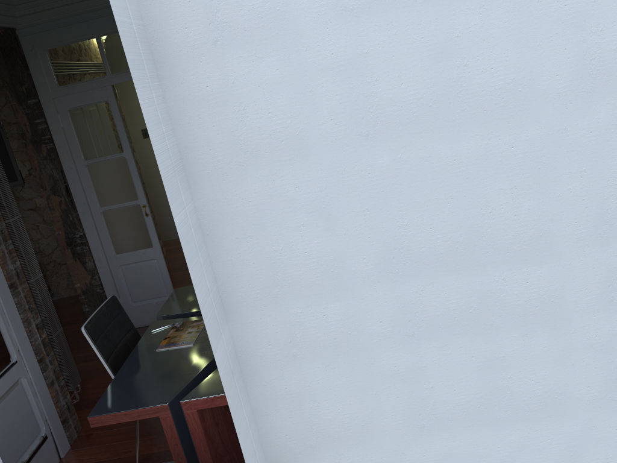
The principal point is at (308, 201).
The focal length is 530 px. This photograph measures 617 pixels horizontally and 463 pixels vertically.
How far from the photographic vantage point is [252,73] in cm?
154

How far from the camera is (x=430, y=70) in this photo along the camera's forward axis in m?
1.51

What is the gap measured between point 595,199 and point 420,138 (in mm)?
557

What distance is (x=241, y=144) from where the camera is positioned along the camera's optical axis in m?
1.59

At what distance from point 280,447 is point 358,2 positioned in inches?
58.4

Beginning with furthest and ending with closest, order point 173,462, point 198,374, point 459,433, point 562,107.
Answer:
point 173,462, point 198,374, point 459,433, point 562,107

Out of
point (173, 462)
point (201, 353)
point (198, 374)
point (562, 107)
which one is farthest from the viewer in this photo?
point (173, 462)

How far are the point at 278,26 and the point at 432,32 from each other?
43cm

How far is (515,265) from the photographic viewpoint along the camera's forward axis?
1.65 metres

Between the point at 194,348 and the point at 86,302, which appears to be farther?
the point at 86,302

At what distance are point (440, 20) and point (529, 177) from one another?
53 cm

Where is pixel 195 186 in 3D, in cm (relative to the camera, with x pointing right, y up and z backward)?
(-35, 5, -163)

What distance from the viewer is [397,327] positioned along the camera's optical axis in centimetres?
173

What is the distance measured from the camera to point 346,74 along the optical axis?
5.01 feet

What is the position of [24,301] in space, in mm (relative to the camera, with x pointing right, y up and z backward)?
(-1738, -608, -3264)

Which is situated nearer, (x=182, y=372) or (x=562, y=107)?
(x=562, y=107)

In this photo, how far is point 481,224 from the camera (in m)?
1.63

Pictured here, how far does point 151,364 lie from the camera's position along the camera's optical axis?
2.85 meters

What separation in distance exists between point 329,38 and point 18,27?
384cm

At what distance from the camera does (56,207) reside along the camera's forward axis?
4735mm

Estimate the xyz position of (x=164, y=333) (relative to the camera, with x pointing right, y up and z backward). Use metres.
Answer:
(-0.86, -0.79, -3.18)

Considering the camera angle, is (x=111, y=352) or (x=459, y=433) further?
(x=111, y=352)

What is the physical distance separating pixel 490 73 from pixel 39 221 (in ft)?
19.2
